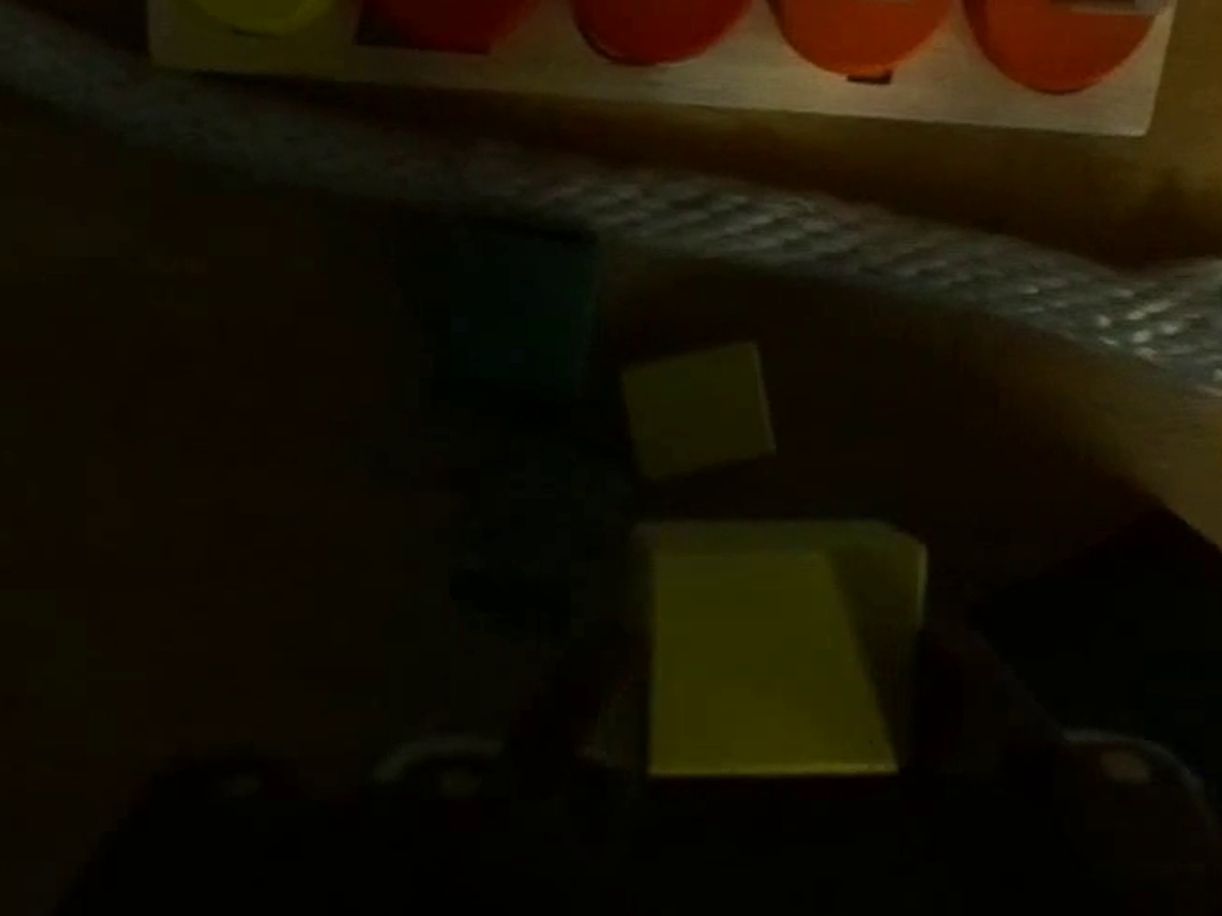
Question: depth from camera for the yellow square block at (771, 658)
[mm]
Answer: Approx. 158 mm

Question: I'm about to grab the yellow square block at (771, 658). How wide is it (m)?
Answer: Approx. 0.031 m

